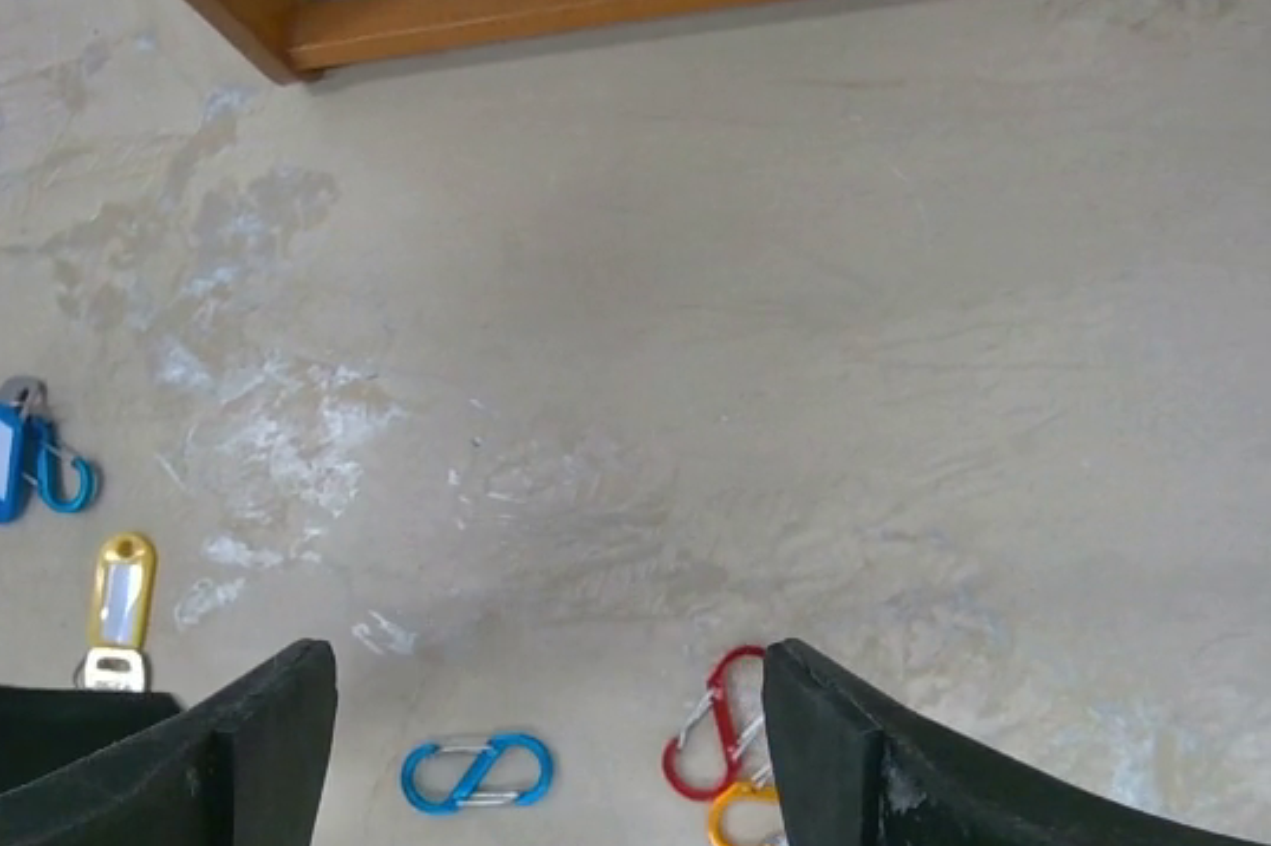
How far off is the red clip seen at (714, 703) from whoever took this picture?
28.0 cm

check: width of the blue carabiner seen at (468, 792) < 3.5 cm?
yes

